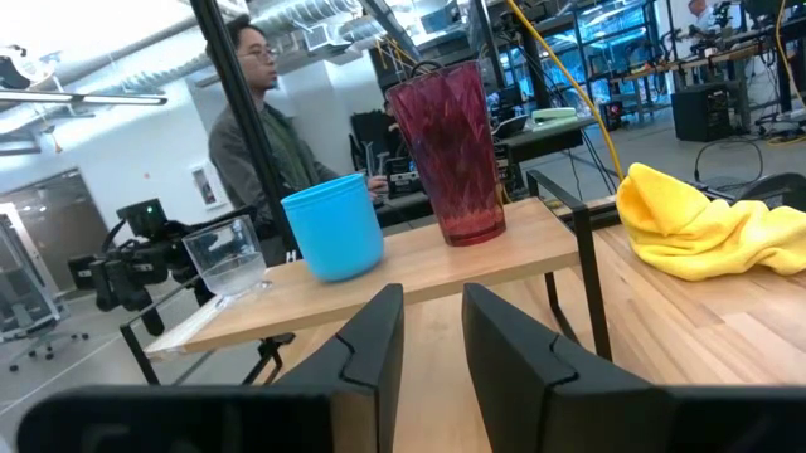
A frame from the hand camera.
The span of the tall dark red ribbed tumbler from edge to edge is 7.0 centimetres.
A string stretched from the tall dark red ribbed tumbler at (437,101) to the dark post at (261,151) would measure 52.3 centimetres.
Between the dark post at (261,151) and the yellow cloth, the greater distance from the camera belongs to the dark post.
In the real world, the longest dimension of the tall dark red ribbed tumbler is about 15.8 centimetres.
